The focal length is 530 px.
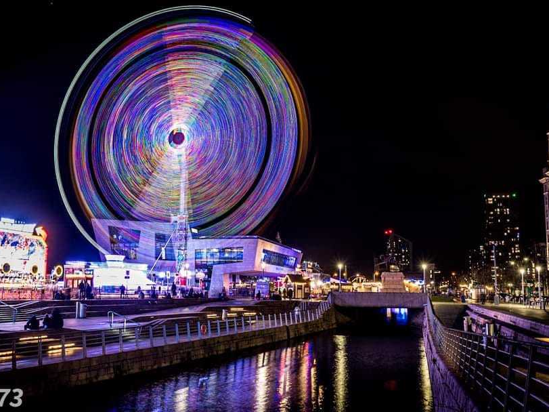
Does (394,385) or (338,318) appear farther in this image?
(338,318)

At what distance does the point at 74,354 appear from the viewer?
858 inches

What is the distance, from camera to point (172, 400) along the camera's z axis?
67.5 ft

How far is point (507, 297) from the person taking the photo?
7995 cm

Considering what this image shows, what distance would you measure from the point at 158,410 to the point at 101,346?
6331 mm

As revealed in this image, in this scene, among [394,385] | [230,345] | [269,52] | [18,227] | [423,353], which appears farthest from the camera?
[18,227]

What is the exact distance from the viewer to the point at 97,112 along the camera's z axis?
5822 centimetres

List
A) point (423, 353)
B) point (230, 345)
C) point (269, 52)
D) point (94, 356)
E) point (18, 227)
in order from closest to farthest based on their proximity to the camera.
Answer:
point (94, 356) < point (230, 345) < point (423, 353) < point (269, 52) < point (18, 227)

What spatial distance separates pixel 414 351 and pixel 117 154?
129ft

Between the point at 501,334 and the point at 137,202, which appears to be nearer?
the point at 501,334

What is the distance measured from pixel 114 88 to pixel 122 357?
42.4 meters

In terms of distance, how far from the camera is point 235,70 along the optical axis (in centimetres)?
6298

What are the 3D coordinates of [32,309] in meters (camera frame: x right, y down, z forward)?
(-16.92, 7.21, 35.96)

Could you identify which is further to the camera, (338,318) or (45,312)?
(338,318)

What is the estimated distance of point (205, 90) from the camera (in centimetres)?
6605

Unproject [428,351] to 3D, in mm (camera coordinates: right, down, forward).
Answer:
(9724, 9169, 33659)

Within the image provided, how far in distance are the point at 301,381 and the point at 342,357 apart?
10.1 m

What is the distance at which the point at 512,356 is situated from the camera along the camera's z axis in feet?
25.7

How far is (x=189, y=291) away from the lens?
66.2 metres

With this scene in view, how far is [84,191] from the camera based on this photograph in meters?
59.9

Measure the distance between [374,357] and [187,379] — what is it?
54.9ft

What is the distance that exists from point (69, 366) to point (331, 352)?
22.4 meters

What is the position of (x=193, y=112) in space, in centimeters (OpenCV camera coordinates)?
(-1043, -1212, 6747)
